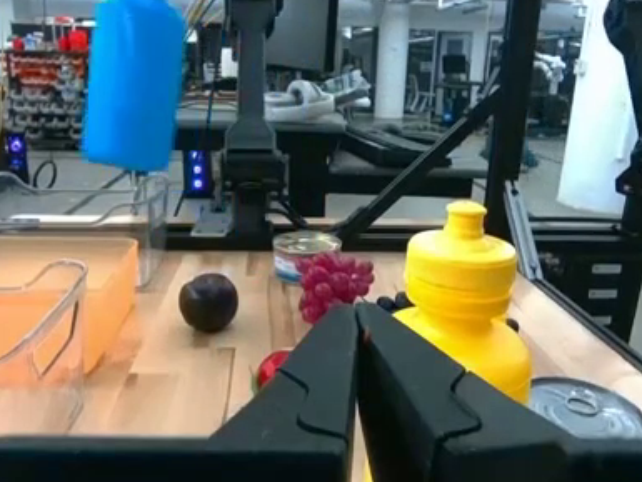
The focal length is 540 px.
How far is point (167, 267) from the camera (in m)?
0.70
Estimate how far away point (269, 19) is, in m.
0.78
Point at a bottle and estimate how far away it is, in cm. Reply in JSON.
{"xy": [137, 45], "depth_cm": 41.6}
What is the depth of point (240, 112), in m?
0.76
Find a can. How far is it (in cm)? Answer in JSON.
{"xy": [581, 406], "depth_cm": 37.8}
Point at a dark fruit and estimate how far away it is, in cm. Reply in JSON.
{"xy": [207, 292], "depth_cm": 52.3}
